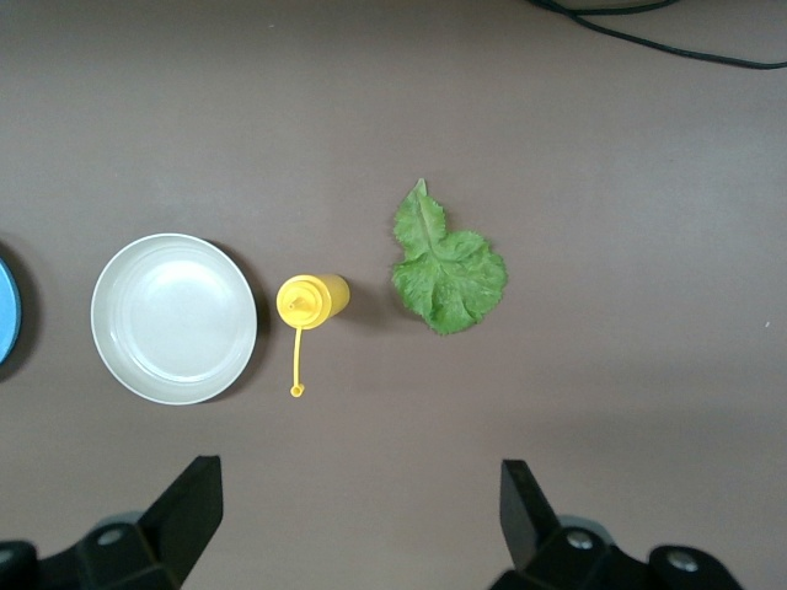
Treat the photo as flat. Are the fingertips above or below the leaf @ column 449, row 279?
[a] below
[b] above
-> [a]
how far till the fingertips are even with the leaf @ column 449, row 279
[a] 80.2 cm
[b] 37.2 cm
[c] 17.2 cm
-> [b]
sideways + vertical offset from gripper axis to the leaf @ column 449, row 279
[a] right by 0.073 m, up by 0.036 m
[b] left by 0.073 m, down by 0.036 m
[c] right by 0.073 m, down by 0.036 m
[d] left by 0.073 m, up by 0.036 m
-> [a]
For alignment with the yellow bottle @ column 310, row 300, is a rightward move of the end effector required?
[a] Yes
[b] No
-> [b]
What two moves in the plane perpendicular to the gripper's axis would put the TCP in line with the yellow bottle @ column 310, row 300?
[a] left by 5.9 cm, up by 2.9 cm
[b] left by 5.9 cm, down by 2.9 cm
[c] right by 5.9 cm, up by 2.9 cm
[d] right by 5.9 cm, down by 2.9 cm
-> [a]
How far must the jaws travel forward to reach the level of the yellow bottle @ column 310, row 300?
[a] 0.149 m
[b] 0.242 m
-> [b]
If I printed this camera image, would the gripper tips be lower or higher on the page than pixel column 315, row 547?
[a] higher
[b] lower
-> [a]
